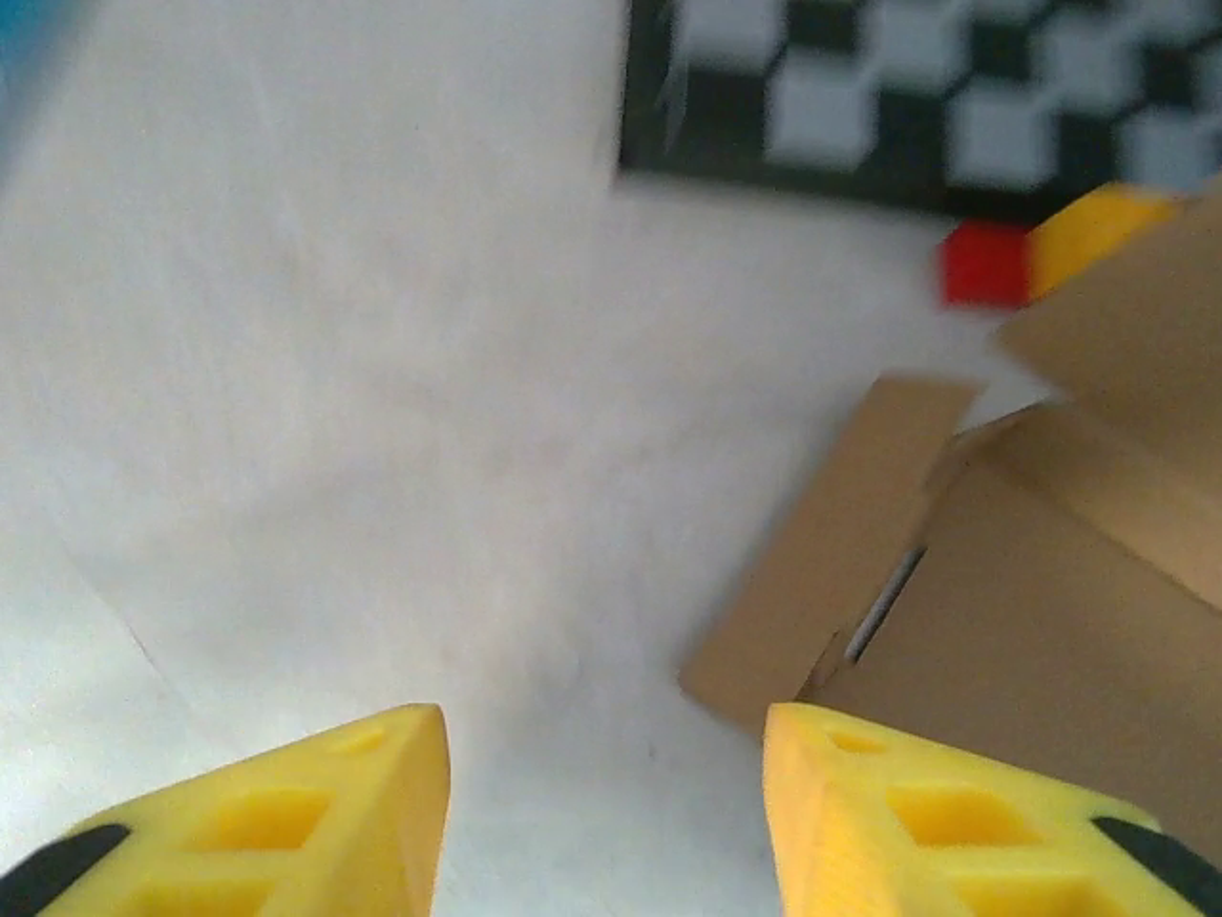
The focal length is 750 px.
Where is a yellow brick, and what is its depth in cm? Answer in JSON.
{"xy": [1100, 220], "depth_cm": 28.7}
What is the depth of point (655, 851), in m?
0.293
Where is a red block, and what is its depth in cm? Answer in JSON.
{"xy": [982, 256], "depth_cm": 32.1}
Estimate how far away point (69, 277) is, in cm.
29.8
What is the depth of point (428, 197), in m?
0.319
